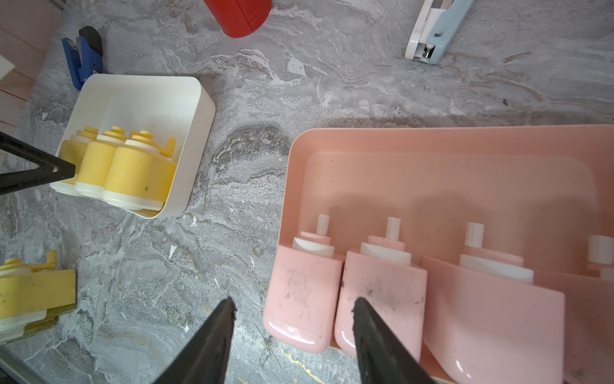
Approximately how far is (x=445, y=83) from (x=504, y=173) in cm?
10.4

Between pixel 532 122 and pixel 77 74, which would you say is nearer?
pixel 532 122

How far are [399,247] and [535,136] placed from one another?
0.15 m

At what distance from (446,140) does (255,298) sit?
25.1 centimetres

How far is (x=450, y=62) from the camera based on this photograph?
235mm

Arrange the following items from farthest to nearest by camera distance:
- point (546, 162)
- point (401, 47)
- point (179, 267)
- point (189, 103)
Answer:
point (189, 103), point (179, 267), point (401, 47), point (546, 162)

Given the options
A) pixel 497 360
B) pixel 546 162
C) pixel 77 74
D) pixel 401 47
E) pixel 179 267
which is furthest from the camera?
pixel 77 74

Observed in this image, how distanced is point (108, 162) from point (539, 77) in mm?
467

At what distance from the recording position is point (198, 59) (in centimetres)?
35.6

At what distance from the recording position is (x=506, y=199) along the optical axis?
0.20m

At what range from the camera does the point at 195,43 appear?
0.37 m

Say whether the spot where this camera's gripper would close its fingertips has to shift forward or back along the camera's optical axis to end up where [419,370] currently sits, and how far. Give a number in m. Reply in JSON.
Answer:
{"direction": "back", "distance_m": 0.036}

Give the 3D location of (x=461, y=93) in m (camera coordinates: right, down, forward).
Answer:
(0.176, -0.093, 0.225)

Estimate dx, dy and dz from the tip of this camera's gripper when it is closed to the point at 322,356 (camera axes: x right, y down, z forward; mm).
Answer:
(28, 107, 121)

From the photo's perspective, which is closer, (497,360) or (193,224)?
(497,360)

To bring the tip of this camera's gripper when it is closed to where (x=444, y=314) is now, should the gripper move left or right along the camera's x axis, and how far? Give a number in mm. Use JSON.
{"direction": "right", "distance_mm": 96}

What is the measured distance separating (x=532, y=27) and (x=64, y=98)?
781 millimetres

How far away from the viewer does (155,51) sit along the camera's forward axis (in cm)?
39.6

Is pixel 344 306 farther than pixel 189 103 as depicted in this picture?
No

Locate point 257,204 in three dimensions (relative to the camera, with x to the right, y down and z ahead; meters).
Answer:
(-0.047, 0.018, 0.272)

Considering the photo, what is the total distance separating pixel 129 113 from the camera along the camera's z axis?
0.38m

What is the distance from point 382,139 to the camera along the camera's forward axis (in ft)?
0.71

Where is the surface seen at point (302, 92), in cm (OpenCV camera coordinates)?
(1.0, -11.9, 28.4)

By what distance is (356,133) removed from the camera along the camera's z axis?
0.21 m

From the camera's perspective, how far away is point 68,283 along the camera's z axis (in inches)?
12.96

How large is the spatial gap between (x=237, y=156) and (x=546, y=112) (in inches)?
12.97

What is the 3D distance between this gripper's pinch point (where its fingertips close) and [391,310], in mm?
78
